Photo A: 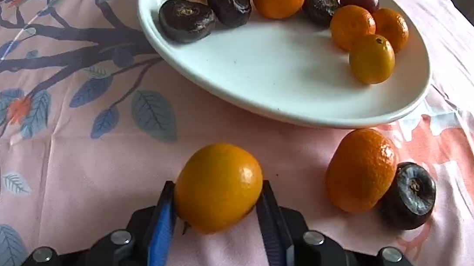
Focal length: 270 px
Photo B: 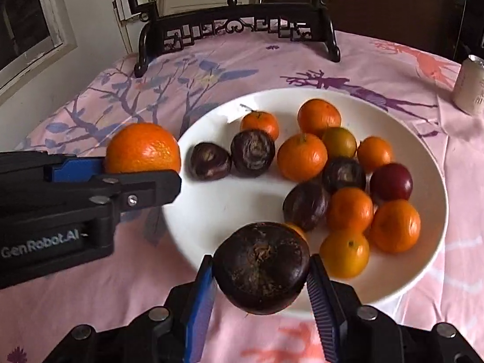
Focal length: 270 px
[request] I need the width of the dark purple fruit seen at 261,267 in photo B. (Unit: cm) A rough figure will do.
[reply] approximately 4 cm
